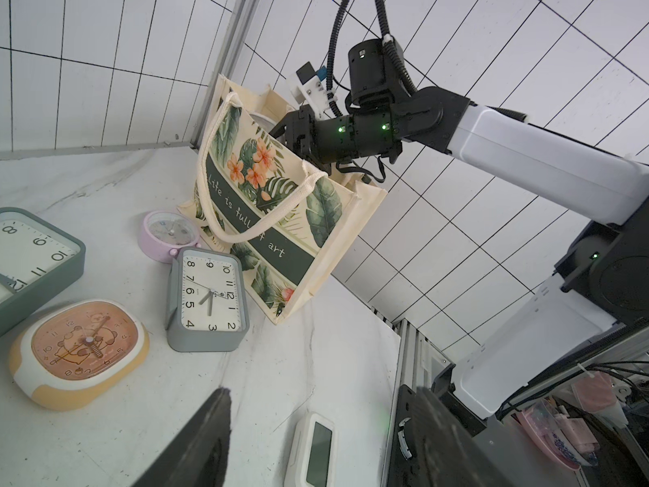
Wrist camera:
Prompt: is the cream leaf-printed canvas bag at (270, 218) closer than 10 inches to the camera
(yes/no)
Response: no

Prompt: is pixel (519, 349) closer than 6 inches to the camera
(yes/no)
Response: no

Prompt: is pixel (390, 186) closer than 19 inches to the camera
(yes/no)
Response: no

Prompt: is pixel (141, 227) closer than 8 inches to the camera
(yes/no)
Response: no

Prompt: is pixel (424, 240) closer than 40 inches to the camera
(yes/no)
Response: yes

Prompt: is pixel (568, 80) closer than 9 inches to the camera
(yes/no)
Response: no

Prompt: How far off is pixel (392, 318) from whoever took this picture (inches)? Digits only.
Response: 29.2

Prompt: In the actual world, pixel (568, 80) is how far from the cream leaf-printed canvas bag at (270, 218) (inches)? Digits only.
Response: 21.5

